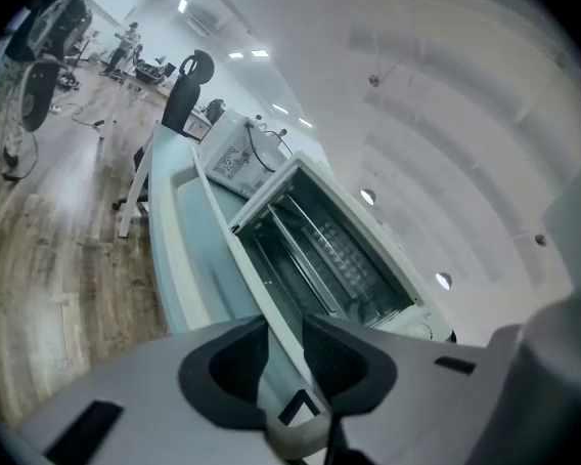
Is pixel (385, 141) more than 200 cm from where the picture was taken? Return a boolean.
true
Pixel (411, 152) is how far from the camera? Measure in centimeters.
roughly 300.2 cm
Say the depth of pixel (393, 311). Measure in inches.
roughly 8.3 in
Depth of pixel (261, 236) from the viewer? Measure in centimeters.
roughly 40.5 cm
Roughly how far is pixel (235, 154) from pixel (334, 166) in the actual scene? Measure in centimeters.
roughly 477.6 cm
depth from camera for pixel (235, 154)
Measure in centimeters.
roughly 47.1 cm
